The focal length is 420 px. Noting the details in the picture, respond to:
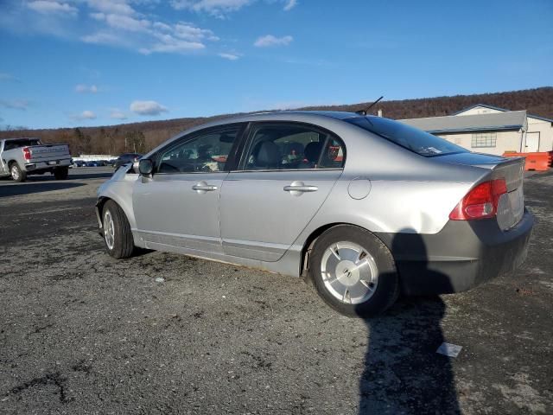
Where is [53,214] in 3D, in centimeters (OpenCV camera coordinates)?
(-463, 15, 862)

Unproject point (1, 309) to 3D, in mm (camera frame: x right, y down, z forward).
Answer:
(-2331, 867, 3527)

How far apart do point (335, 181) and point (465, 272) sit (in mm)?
1090

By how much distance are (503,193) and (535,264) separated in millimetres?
2032

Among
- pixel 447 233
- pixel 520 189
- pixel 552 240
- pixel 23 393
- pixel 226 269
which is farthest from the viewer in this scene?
pixel 552 240

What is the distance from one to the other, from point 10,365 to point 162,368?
0.99 metres

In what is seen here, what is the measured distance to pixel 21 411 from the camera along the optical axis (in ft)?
7.05

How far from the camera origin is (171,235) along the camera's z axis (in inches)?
166

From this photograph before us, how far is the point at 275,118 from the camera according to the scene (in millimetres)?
3713

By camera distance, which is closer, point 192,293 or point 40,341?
point 40,341

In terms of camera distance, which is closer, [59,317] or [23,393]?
[23,393]

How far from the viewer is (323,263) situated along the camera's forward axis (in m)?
3.25

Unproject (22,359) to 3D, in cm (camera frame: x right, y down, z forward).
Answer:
(-165, 98, 270)

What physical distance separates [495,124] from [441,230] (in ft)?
129

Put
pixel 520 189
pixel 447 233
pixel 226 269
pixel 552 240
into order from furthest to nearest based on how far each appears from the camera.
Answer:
pixel 552 240 > pixel 226 269 > pixel 520 189 > pixel 447 233

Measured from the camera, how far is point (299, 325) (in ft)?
10.2

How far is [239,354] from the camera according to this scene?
2713 mm

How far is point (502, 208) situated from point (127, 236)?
12.4 ft

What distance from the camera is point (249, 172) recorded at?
366cm

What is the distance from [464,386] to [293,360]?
99cm

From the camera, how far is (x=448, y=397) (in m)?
2.19

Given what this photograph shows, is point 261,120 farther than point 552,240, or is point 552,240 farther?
point 552,240

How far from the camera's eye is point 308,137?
3451 millimetres
